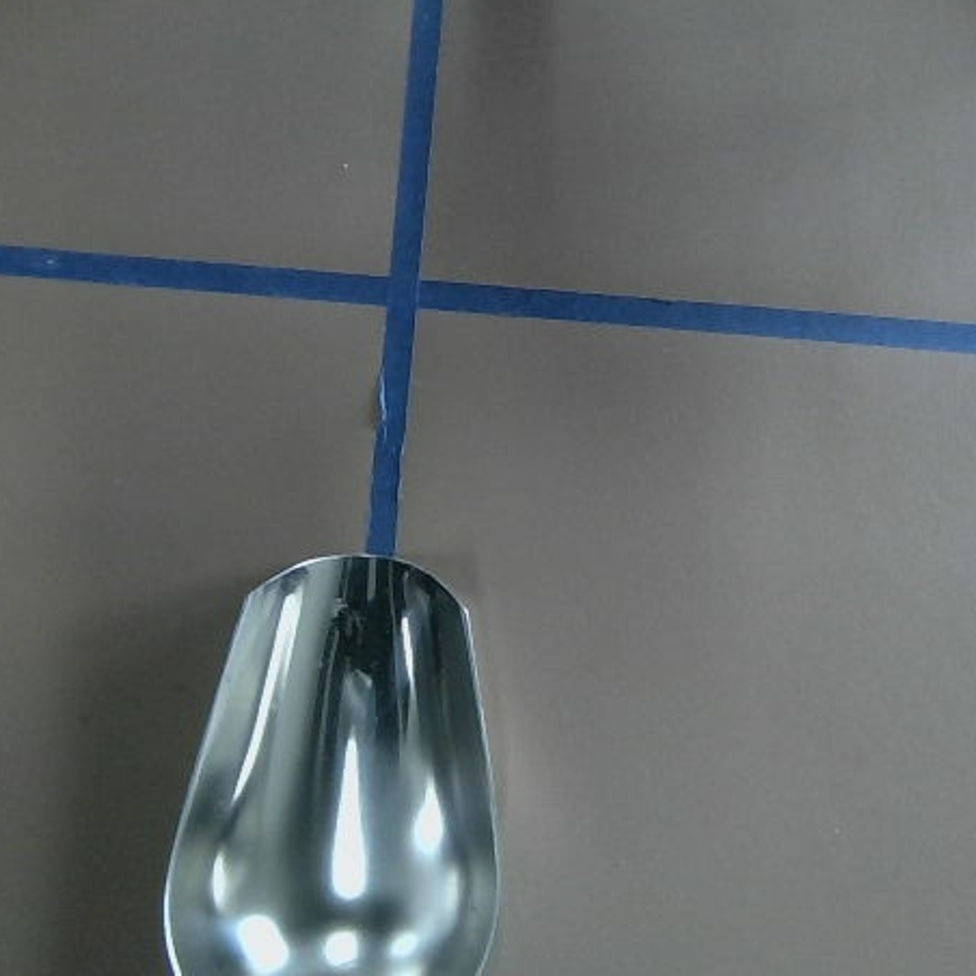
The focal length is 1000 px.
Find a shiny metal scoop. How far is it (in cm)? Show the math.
Position in the image: (335, 845)
Endpoints: (197, 765), (486, 765)
Size in the image = 486 - 197 = 289 px
True size ≈ 8.9 cm
Depth = focal length * true size / size in the image = 1000 * 8.9 / 289 = 30.8 cm
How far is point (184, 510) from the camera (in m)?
0.336
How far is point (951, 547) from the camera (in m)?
0.342
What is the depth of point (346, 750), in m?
0.311
